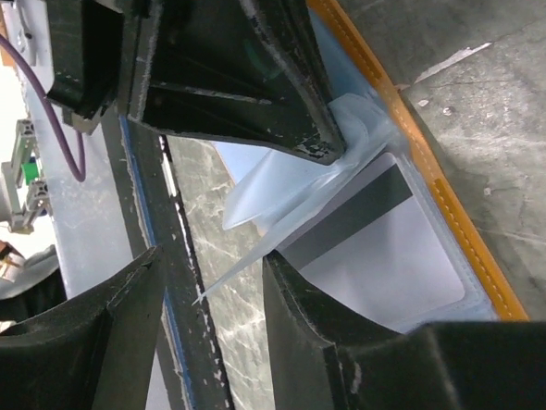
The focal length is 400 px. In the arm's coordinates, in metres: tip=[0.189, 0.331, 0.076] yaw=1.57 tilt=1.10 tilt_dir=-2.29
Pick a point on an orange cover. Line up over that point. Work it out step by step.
Orange cover: pixel (510, 305)
Spot straight below the gripper: (327, 229)
Error right in the image ≈ 0.075 m
Error up in the image ≈ -0.006 m
Image right, in the arm's axes = (cos(yaw), sin(yaw)) = (cos(1.57), sin(1.57)) = (0.001, 1.000)
Image up, in the arm's axes = (-sin(yaw), cos(yaw)) = (-1.000, 0.001)
Move = error right × image right + error up × image up = 0.075 × (0.001, 1.000) + (-0.006) × (-1.000, 0.001) = (0.006, 0.075) m
Target = tip + move = (0.189, 0.331) + (0.006, 0.075) = (0.195, 0.406) m
Length of the move = √(0.006² + 0.075²) = 0.075 m
Lined up before moving (within 0.02 m)? 0.075 ≥ 0.02, so no
